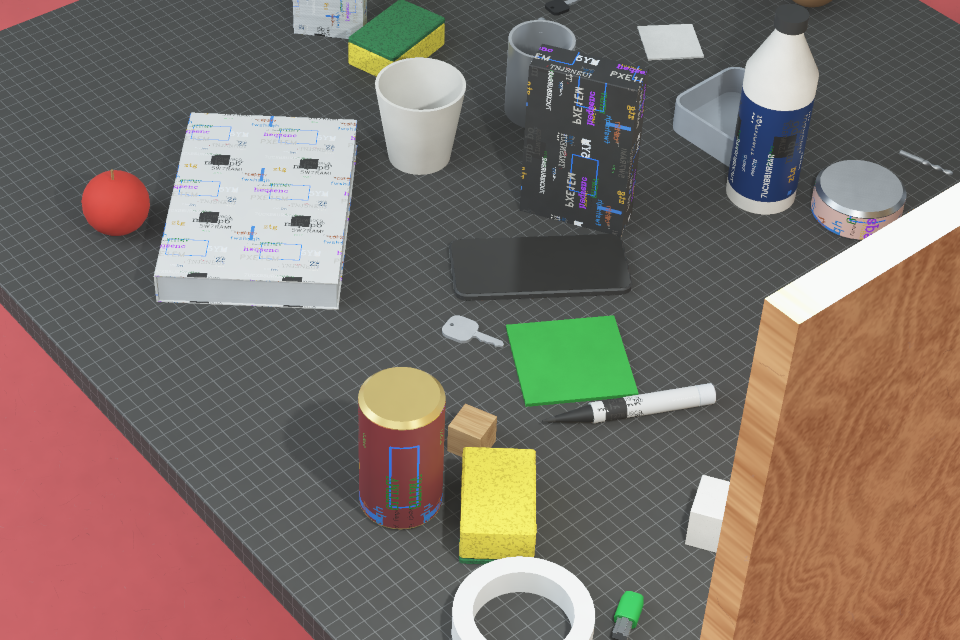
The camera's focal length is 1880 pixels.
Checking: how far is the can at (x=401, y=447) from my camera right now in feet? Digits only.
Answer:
5
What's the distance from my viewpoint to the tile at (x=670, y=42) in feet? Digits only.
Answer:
6
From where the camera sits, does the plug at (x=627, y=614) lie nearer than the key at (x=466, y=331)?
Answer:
Yes
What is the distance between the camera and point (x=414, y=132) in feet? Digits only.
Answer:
6
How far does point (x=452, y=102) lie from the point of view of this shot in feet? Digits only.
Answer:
6
